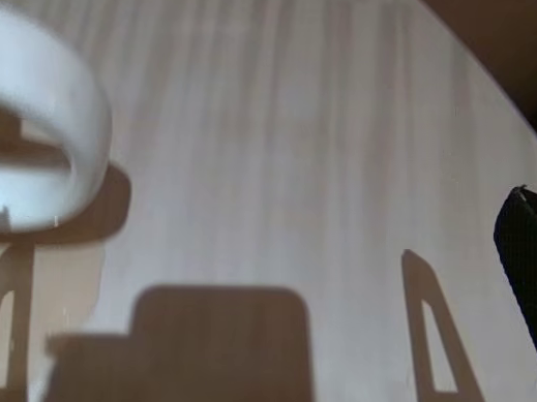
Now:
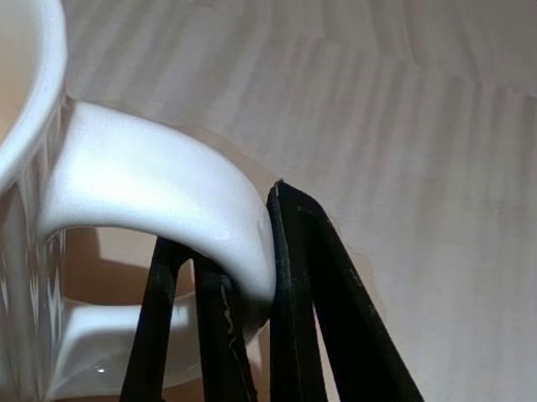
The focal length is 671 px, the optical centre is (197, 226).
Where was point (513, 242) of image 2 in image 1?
[234, 152]
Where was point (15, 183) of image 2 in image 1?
on the gripper
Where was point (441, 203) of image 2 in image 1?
[157, 128]
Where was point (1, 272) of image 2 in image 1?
on the gripper
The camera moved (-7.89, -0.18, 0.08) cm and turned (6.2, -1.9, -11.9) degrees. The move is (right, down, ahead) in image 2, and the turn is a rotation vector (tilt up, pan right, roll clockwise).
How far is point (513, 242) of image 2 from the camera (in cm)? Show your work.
Match in image 1: (234, 152)
Lens distortion: small
With the camera's turn undone = (234, 152) rotated by (-6.2, 1.9, 11.9) degrees = (263, 236)
Shift in x = 263 - 513 = -250 px
Pixels from centre = 263 - 197 = 66 px
Depth = (focal length * move right - pixels from centre * move ahead) / shift = (671 * (-7.89) - 66 * 0.08) / (-250) = (-5294.19 - 5.28) / (-250) = -5299.47 / (-250) = 21.2 cm
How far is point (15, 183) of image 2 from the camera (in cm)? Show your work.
Match in image 1: it moves with the camera, so can't triangulate
Estimated depth: about 7.5 cm
